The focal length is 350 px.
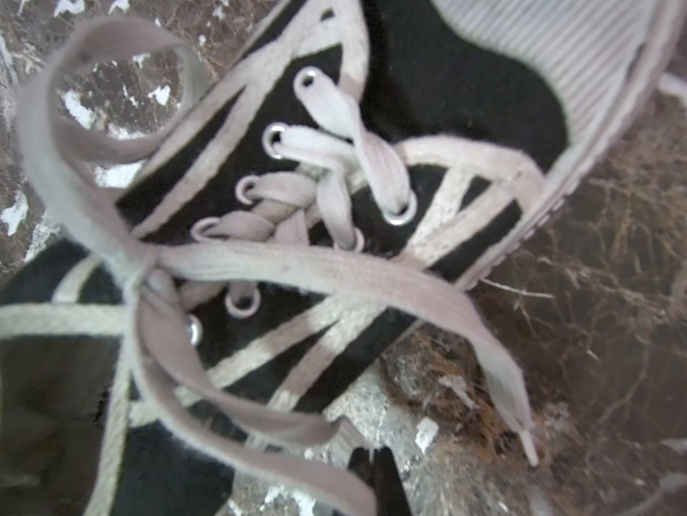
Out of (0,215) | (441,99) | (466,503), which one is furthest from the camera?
(0,215)

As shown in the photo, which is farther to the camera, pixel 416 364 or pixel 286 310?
pixel 416 364

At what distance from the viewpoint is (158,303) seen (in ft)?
0.236

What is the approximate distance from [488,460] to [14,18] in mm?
298

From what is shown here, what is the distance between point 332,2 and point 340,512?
11.0 cm

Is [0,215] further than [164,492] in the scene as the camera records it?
Yes

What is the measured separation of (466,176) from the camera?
0.238 feet

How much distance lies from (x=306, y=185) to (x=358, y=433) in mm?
88

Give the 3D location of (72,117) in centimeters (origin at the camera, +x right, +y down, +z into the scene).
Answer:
(-13.2, -6.4, 18.4)

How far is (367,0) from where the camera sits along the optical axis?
0.287 feet

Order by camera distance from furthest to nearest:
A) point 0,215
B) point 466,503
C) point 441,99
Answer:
point 0,215, point 466,503, point 441,99

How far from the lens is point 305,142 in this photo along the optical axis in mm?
89

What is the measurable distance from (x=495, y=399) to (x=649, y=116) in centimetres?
8.9

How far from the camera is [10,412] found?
3.93 inches

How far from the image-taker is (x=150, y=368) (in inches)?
2.70

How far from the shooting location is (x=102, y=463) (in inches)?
3.23

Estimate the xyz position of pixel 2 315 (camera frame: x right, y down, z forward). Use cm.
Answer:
(-7.7, 1.2, 8.5)

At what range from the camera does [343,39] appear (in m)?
0.089

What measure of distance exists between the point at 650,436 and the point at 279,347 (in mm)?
109

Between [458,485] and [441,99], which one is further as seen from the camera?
[458,485]

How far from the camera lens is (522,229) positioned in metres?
0.078

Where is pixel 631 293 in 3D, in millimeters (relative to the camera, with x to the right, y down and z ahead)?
(85, 10, 95)
